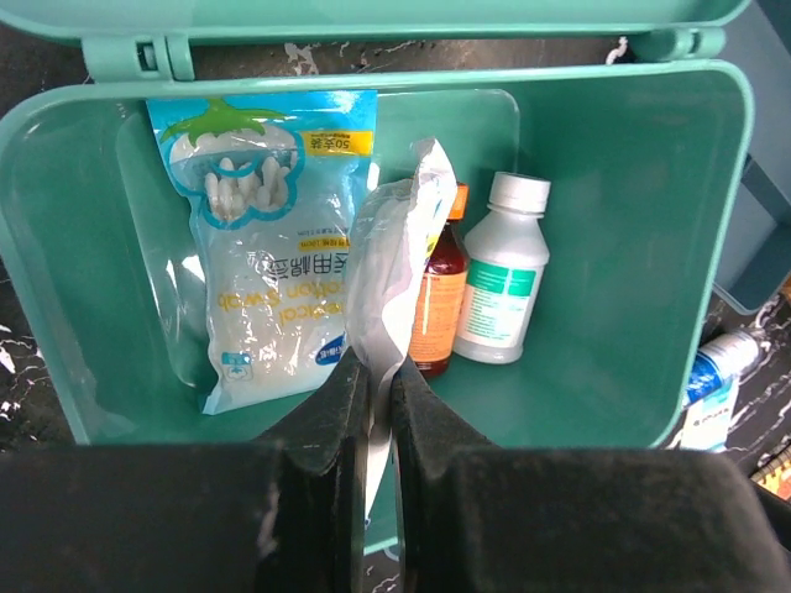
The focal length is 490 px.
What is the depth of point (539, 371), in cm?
26.5
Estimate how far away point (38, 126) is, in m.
0.106
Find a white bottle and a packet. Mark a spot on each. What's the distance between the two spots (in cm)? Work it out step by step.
White bottle: at (507, 247), depth ≈ 24.4 cm
Packet: at (270, 167), depth ≈ 21.2 cm
Difference across the image ≈ 11.6 cm
Depth difference = 24.4 - 21.2 = 3.2 cm
Distance = √(difference across the image² + depth difference²) = √(11.6² + 3.2²) = 12.0 cm
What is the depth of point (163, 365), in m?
0.243
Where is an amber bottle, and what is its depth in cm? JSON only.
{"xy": [438, 309], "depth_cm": 23.8}
